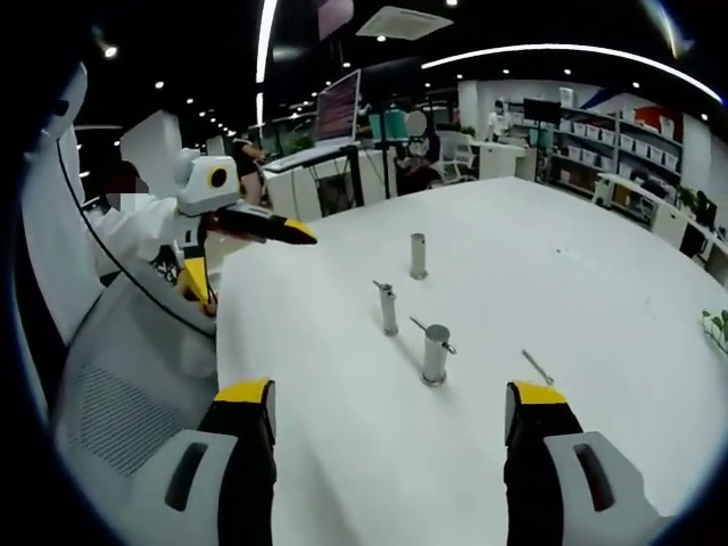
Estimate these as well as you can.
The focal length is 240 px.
<question>How far apart are the spot at pixel 257,421 and the spot at pixel 445,407 in real space, point to point in millimeters? Just the number.</question>
<answer>155</answer>
<question>How far apart are the spot at pixel 536,313 and the spot at pixel 476,93 in real space, point to point in millimeters? Just the number.</question>
<answer>5920</answer>
<question>How far apart are the spot at pixel 328,166 and the spot at pixel 276,146 in real space, point to point in millimeters? Just the number.</question>
<answer>3314</answer>
<question>Let me know the depth of the spot at pixel 257,421. Answer in millimeters. Just the number.</question>
<answer>98</answer>
